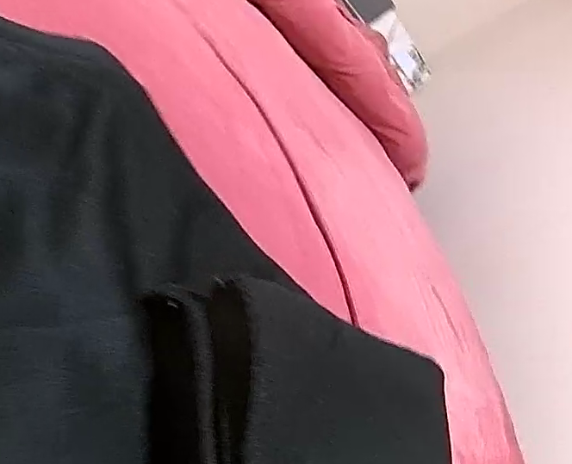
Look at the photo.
> The spot at pixel [418, 25] vs the spot at pixel [362, 284]: is the first one nearer the camera?
no
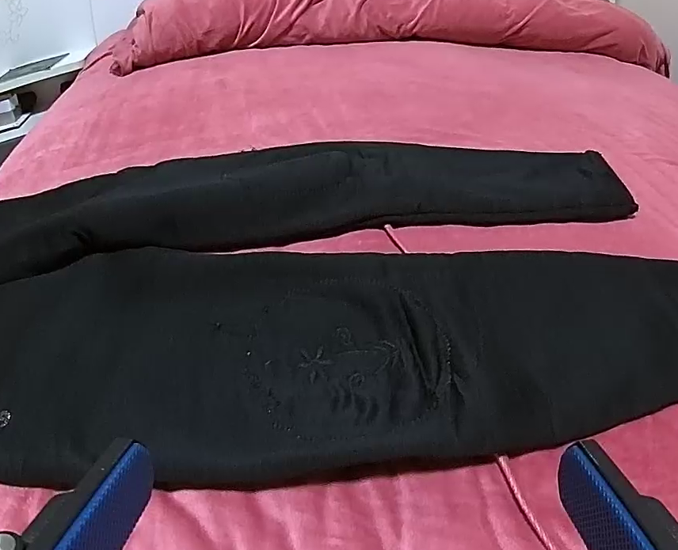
> The spot at pixel [621, 151] vs the spot at pixel [407, 59]: is the first one nearer the camera?
yes
